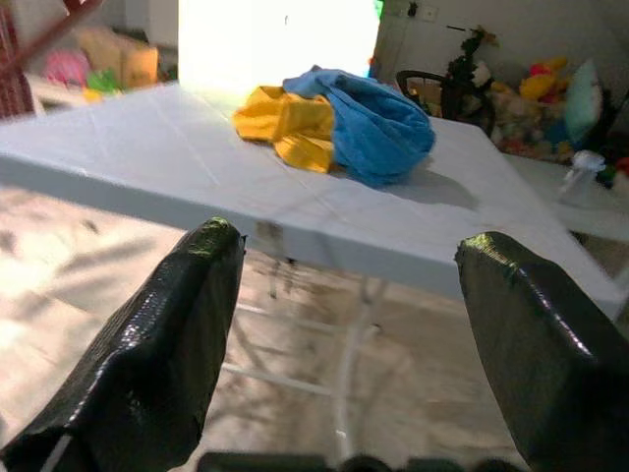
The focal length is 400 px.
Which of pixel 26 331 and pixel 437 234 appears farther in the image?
pixel 26 331

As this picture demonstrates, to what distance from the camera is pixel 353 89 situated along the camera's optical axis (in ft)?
1.768

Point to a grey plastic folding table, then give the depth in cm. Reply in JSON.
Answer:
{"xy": [148, 167], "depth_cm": 44.7}

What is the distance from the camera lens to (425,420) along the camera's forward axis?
1.046 m

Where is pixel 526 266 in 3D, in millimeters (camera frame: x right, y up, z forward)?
(40, -7, 75)

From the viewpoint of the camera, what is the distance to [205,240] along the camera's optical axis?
84 mm

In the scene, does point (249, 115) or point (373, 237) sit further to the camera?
point (249, 115)

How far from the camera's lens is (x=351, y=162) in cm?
51.9

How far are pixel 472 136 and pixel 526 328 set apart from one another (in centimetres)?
95.6

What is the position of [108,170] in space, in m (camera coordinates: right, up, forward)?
(-0.215, 0.064, 0.420)

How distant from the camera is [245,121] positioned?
0.604 metres

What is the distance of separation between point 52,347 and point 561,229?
1.195m

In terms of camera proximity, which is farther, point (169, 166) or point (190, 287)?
point (169, 166)

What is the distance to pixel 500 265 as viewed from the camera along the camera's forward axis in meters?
0.080

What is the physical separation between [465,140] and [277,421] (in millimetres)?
796

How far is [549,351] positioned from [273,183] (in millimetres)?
421

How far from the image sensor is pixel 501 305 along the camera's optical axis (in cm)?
7.9

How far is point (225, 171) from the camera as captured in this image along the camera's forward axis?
473 millimetres
